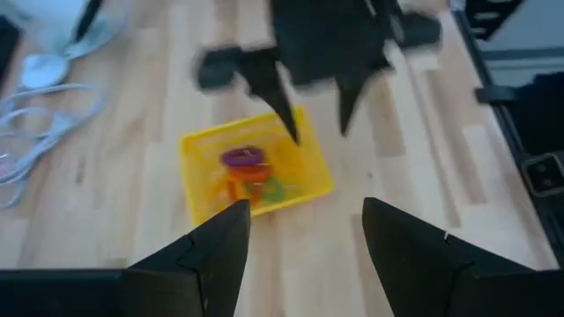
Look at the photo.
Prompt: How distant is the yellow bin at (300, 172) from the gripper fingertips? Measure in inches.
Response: 10.1 inches

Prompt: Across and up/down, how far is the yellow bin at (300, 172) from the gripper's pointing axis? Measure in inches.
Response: right by 0.4 inches; down by 3.2 inches

